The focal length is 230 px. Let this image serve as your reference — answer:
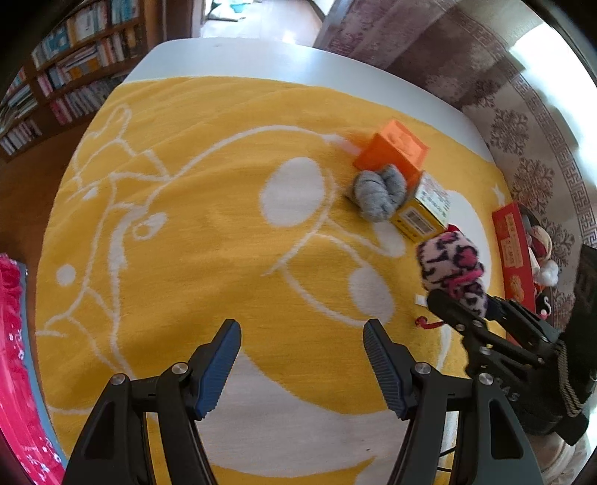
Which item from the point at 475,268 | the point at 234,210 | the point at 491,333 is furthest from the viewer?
the point at 234,210

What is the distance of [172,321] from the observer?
140 mm

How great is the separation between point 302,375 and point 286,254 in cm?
9.4

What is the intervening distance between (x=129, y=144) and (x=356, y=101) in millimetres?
291

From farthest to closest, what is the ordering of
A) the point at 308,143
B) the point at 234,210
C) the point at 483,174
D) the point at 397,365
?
the point at 483,174 > the point at 308,143 > the point at 234,210 > the point at 397,365

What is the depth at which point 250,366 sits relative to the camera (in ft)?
0.49

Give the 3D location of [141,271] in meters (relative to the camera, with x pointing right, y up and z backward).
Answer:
(-0.121, -0.007, -0.142)

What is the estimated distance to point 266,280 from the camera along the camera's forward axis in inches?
6.59

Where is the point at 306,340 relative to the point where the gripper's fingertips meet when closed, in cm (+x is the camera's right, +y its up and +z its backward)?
(0.4, -2.4, -3.6)

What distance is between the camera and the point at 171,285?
5.75 inches

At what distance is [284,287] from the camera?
0.17 meters

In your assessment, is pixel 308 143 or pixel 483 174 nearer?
pixel 308 143

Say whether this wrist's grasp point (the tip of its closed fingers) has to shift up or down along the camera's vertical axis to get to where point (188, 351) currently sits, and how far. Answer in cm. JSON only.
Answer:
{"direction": "down", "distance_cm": 2.8}

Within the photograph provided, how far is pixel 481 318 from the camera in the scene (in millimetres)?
118

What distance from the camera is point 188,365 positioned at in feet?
0.24

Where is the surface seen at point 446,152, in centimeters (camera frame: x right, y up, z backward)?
(24.2, 18.5, -29.7)

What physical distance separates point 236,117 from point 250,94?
0.05 m

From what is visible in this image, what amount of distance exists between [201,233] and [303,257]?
8.2cm

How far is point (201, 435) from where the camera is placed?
0.405ft

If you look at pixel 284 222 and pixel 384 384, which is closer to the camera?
pixel 384 384

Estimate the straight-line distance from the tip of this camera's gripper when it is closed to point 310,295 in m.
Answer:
0.05

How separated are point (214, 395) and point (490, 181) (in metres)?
0.54

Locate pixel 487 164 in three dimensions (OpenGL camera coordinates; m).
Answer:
(0.418, 0.220, -0.354)

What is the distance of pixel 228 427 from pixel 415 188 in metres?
0.25

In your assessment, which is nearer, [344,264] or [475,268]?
[475,268]

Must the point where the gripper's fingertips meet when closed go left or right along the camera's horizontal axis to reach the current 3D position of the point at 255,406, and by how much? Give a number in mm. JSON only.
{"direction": "left", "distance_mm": 34}

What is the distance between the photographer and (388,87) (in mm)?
312
